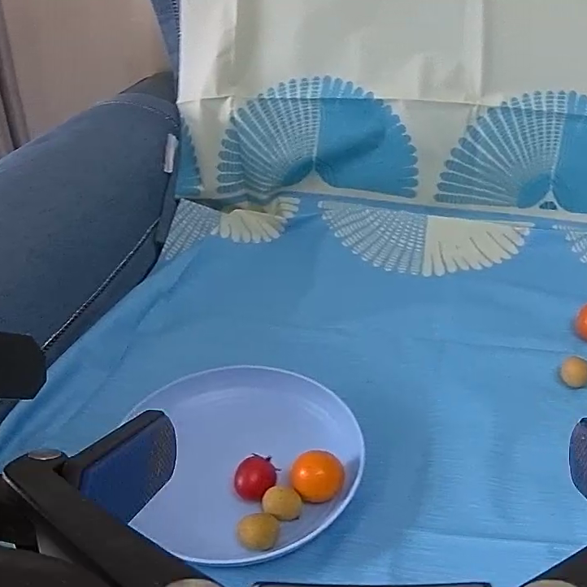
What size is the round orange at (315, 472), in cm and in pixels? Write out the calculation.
Physical size ≈ 3.6 cm
Edge pixels: (301, 455), (334, 496)
Size in pixels = sqrt((334 - 301)^2 + (496 - 455)^2) = 53 px
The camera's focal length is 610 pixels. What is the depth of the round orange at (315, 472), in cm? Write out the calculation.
Depth = focal length * physical size / size in pixels = 610 * 3.6 / 53 = 41.4 cm
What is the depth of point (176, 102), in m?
0.753
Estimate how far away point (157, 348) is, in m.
0.555
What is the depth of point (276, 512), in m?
0.383
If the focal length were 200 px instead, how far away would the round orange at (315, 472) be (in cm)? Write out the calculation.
Depth = focal length * physical size / size in pixels = 200 * 3.6 / 53 = 13.6 cm
